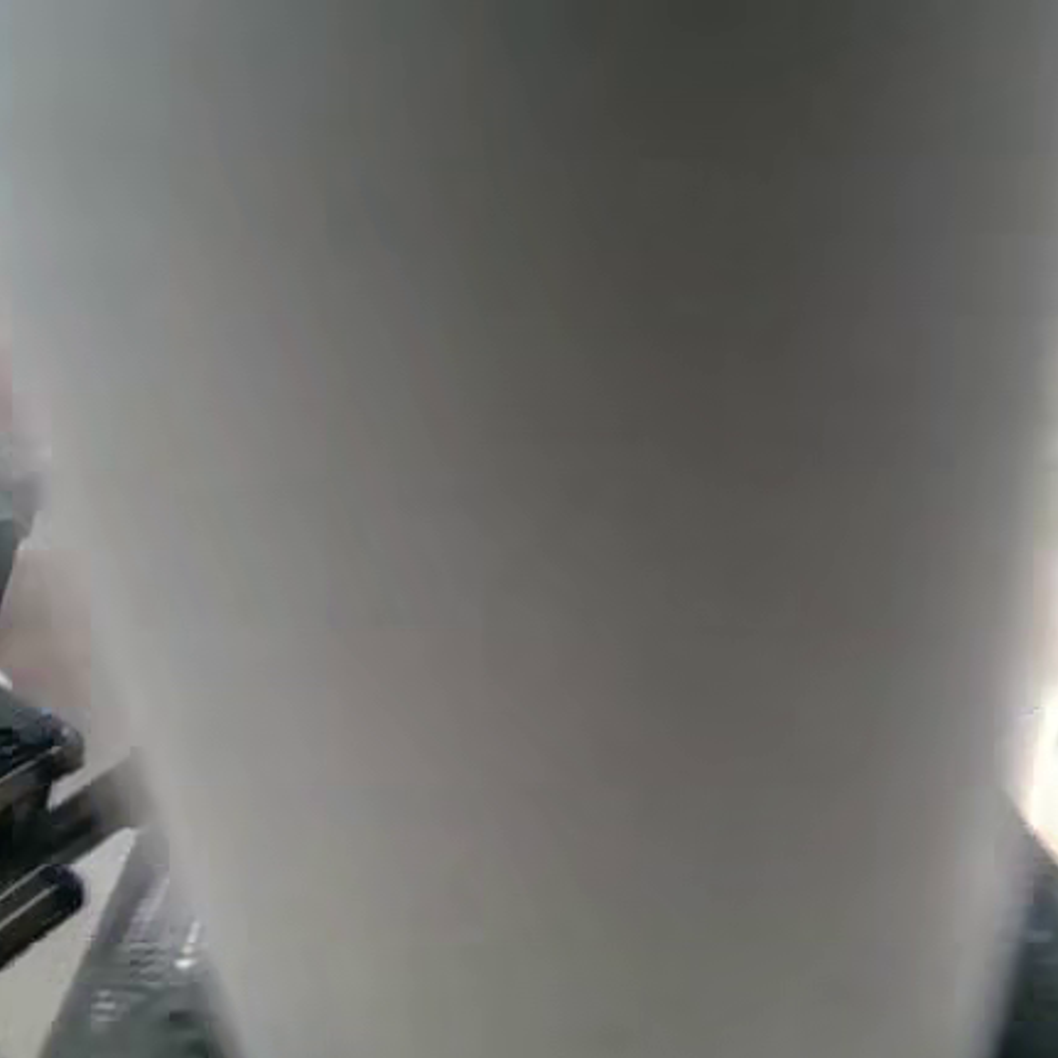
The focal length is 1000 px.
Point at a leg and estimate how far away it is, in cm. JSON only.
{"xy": [533, 565], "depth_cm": 4.8}
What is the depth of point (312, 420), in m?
0.05
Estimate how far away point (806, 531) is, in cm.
4.7
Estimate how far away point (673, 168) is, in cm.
4.1
